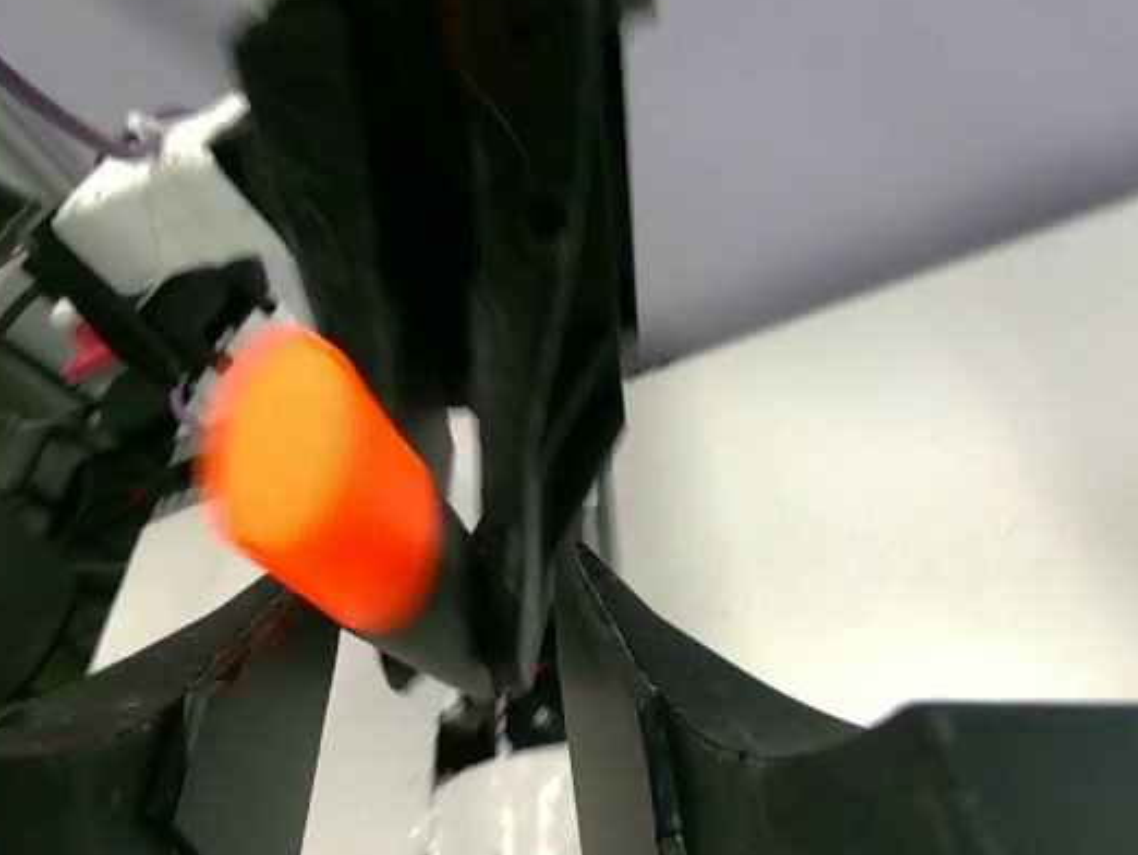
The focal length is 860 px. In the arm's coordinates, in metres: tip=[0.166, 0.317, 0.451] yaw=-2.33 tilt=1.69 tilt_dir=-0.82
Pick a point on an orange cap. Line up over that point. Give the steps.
Orange cap: at (321, 496)
Where the gripper would land: (453, 567)
Gap right in the image ≈ 0.015 m (measured in the arm's xy plane; from this camera angle, the point appears left of the landing spot)
Gap up in the image ≈ -0.037 m (measured in the arm's xy plane; from this camera angle, the point appears above the landing spot)
Image right, in the arm's axes = (cos(yaw), sin(yaw)) = (cos(-2.33), sin(-2.33)) = (-0.688, -0.725)
Image up, in the arm's axes = (-sin(yaw), cos(yaw)) = (0.725, -0.688)
Move = gap right × image right + gap up × image up = 0.015 × (-0.688, -0.725) + (-0.037) × (0.725, -0.688) = (-0.037, 0.015) m
Goal = tip + move = (0.166, 0.317) + (-0.037, 0.015) = (0.129, 0.332) m
Distance to move = √((-0.037)² + 0.015²) = 0.040 m
Lined up before the move (within 0.02 m)? 0.040 ≥ 0.02, so no
